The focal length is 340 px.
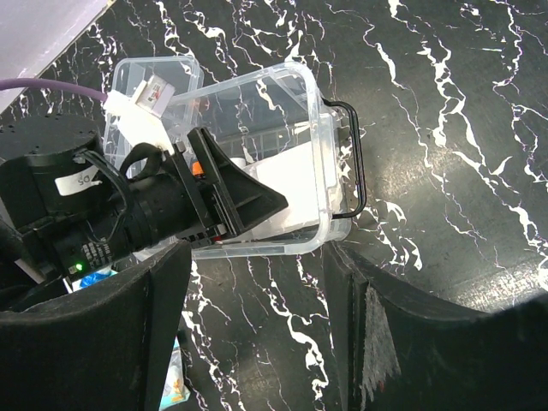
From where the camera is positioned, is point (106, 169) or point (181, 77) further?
point (181, 77)

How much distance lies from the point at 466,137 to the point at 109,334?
1.205 ft

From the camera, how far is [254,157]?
17.15 inches

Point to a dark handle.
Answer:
(360, 159)

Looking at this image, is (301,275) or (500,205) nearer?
(500,205)

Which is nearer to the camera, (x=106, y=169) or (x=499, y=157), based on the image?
(x=106, y=169)

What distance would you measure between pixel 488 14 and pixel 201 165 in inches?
12.78

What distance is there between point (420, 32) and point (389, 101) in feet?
0.259

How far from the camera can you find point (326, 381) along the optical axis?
1.267 feet

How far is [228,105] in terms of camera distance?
13.99 inches

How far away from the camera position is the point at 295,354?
402 mm

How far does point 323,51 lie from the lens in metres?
0.404

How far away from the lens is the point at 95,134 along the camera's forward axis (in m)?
0.214

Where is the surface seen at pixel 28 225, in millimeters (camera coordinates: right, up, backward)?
(-154, -11, -208)

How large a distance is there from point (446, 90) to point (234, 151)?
0.846 feet

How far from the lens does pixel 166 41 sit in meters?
0.503

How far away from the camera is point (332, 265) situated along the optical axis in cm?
12.6

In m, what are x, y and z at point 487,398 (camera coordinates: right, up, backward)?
(0.028, -0.025, -0.044)
